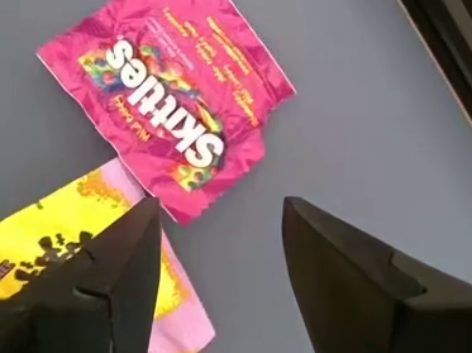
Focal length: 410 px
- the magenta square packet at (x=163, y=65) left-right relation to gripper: left
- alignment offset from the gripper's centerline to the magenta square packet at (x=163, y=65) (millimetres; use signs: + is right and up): (-19, 29)
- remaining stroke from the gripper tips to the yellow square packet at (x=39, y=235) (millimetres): 32
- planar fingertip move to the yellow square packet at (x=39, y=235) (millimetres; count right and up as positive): (-64, -28)
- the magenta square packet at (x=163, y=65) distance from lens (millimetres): 156
